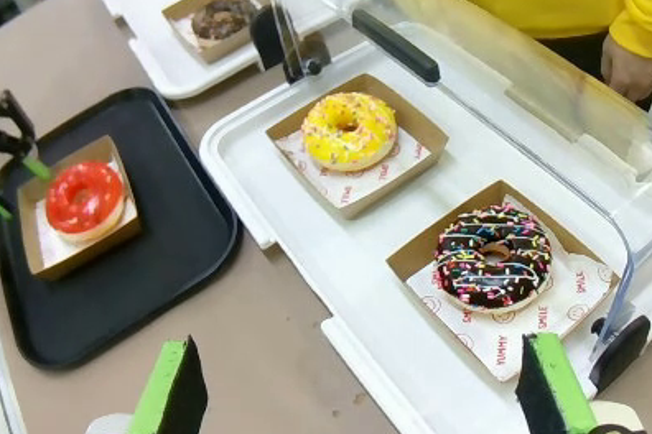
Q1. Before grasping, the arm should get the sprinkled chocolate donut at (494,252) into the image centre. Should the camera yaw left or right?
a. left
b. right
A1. b

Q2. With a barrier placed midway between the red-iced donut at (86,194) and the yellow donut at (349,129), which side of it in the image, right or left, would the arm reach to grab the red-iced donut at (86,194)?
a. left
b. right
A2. a

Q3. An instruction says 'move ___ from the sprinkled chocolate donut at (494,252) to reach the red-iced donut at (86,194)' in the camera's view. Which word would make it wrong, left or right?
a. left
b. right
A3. b

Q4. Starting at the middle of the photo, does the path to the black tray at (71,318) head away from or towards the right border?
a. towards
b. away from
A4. b

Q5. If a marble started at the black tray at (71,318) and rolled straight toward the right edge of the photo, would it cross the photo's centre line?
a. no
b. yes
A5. b

